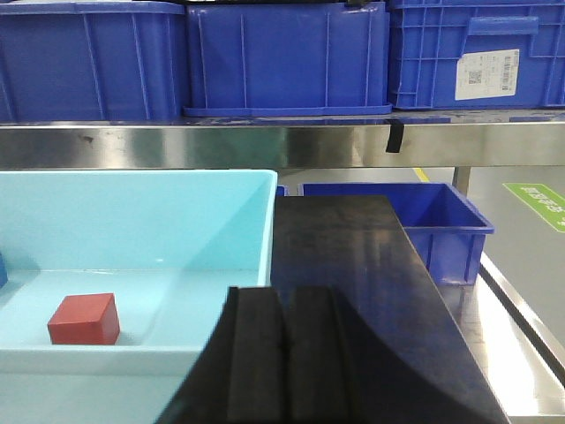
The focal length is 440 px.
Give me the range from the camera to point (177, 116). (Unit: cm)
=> Somewhere near 70.9 cm.
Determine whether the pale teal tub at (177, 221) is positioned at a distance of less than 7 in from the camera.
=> No.
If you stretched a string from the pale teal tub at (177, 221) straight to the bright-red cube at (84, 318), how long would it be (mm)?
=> It's about 134 mm.
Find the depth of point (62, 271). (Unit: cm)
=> Looks like 43.2 cm.
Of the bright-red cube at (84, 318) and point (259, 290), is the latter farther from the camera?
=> No.
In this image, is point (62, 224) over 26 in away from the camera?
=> No.
